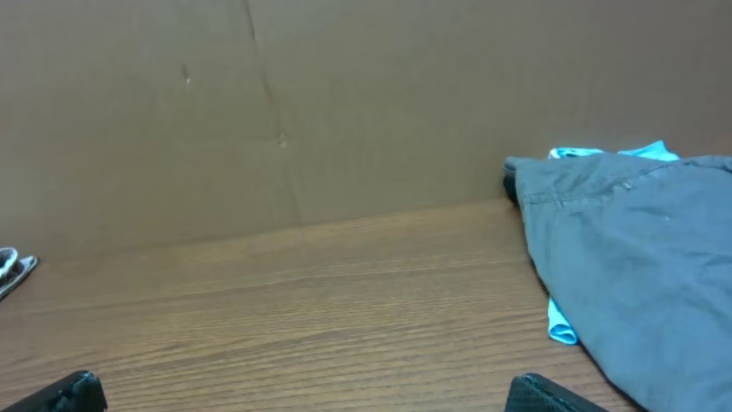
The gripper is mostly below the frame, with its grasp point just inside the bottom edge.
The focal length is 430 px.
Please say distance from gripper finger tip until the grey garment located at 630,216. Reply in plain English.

The distance from the fingertips to the grey garment located at 630,216 is 434 millimeters.

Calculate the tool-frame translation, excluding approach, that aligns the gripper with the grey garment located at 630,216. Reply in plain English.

The sideways and vertical offset from the gripper's axis to the grey garment located at 630,216 is 302 millimeters right and 77 millimeters down.

